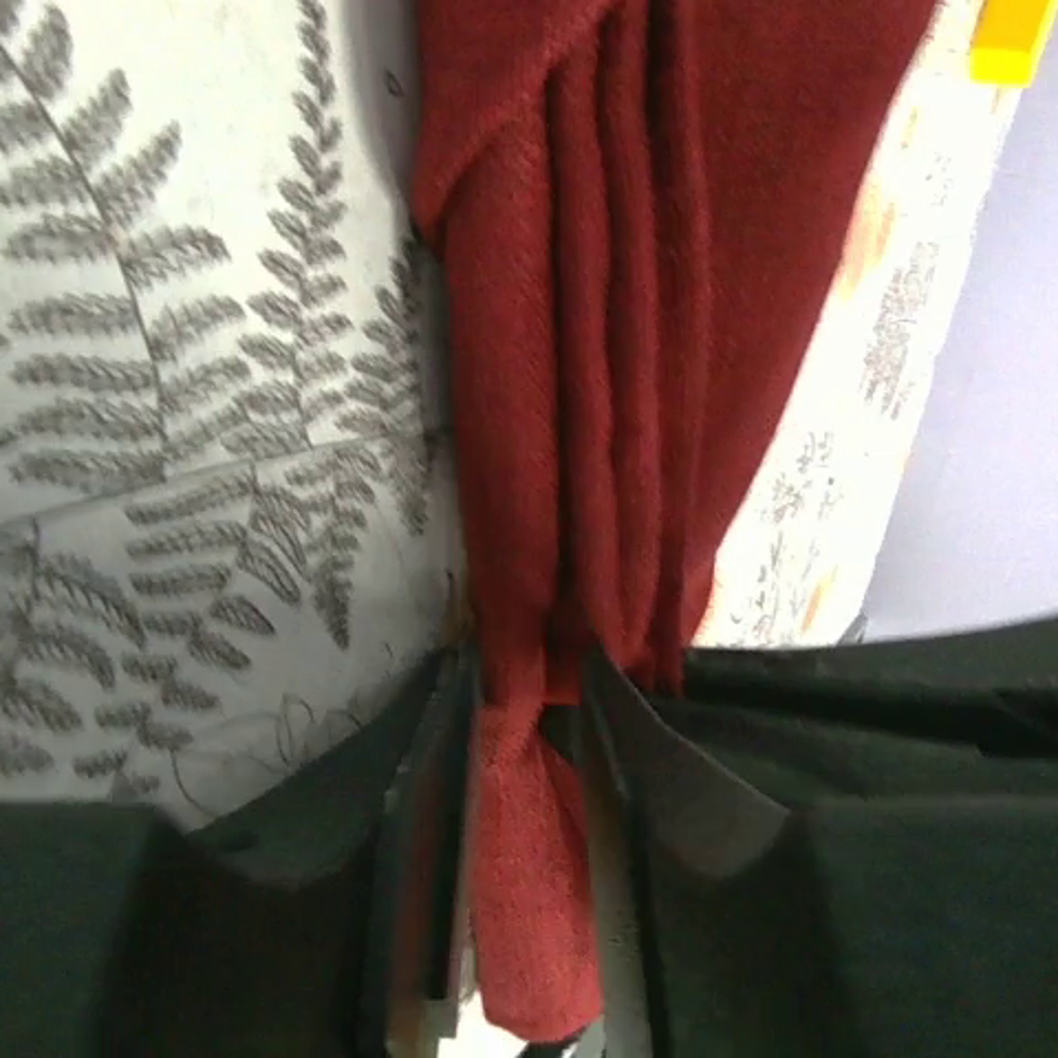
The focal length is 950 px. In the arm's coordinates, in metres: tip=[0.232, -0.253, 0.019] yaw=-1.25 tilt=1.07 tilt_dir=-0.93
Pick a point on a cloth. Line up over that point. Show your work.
Cloth: pixel (649, 133)
Spot straight below the gripper: (466, 638)
Error right in the picture ~ 0.028 m
Error up in the picture ~ 0.073 m
Picture right, in the arm's axes = (cos(yaw), sin(yaw)) = (cos(-1.25), sin(-1.25)) = (0.315, -0.949)
Picture up, in the arm's axes = (-sin(yaw), cos(yaw)) = (0.949, 0.315)
Move = error right * picture right + error up * picture up = 0.028 * (0.315, -0.949) + 0.073 * (0.949, 0.315) = (0.078, -0.004) m
New position = tip + move = (0.232, -0.253) + (0.078, -0.004) = (0.310, -0.257) m
Distance to move = sqrt(0.078**2 + (-0.004)**2) = 0.078 m
Lined up before moving (within 0.02 m)? 0.078 >= 0.02, so no
